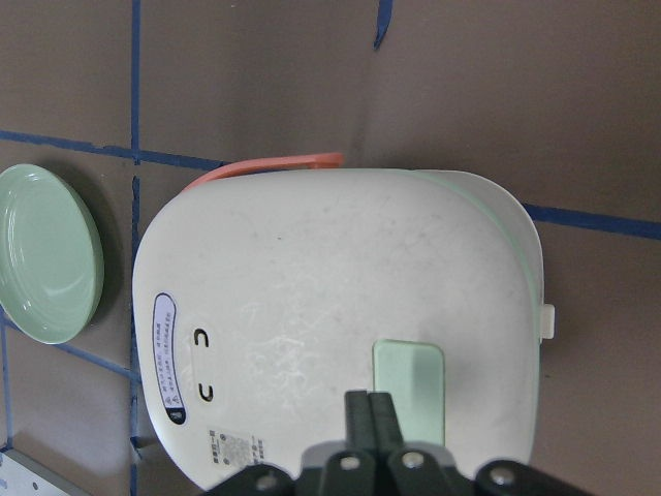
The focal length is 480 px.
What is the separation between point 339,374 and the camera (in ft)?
0.595

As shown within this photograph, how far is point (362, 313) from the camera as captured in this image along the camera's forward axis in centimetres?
17.4

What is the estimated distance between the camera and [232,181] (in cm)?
20.7

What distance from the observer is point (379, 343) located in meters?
0.173

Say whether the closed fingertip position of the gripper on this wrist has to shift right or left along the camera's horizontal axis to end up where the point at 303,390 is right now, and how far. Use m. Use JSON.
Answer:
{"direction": "left", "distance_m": 0.023}

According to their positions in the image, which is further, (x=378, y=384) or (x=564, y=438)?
(x=564, y=438)

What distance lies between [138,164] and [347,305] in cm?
36.5

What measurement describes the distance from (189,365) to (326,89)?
0.238 meters

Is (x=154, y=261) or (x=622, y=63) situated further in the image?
(x=622, y=63)

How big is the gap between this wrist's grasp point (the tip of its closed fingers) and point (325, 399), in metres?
0.029

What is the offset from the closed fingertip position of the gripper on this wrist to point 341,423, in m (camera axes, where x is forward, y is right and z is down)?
(0.024, -0.008, 0.009)

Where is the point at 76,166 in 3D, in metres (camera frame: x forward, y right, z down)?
(0.508, -0.271, -0.086)

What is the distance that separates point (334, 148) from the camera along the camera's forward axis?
0.372 m

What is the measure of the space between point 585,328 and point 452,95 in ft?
0.579

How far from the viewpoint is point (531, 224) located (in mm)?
278

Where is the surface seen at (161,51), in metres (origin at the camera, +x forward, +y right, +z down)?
(0.434, -0.155, -0.178)

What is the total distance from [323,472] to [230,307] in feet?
0.324

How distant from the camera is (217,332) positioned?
20.3 centimetres

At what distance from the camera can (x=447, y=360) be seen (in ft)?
0.542

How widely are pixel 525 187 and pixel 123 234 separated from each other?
0.385 metres

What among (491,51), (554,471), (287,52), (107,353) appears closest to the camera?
(491,51)

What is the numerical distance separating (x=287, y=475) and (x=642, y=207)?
0.276 metres

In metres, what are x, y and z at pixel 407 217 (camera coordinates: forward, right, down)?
(0.167, 0.026, -0.011)

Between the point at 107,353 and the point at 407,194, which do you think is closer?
the point at 407,194

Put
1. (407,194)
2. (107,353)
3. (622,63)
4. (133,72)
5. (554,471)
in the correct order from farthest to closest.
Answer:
(107,353)
(133,72)
(554,471)
(622,63)
(407,194)

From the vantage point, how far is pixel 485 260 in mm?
162

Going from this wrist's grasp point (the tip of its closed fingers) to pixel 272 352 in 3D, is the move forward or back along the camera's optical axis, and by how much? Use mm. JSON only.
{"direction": "forward", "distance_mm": 32}
